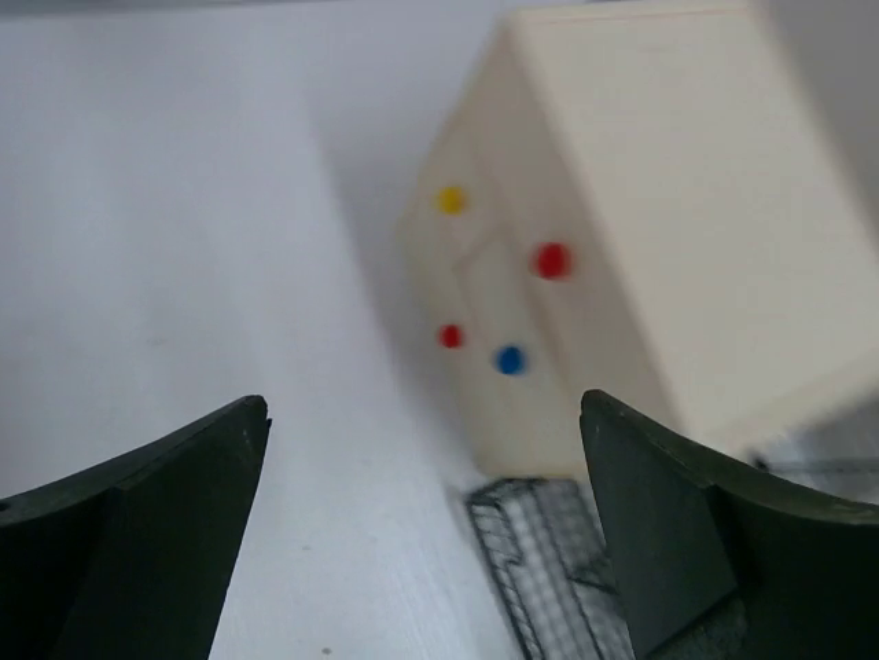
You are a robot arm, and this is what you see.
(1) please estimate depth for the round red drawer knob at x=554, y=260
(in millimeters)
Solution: 268 mm
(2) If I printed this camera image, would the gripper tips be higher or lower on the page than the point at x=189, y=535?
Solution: higher
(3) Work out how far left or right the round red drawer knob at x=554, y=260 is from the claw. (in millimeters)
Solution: 61 mm to the right
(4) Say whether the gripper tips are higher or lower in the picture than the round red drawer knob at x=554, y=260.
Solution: lower
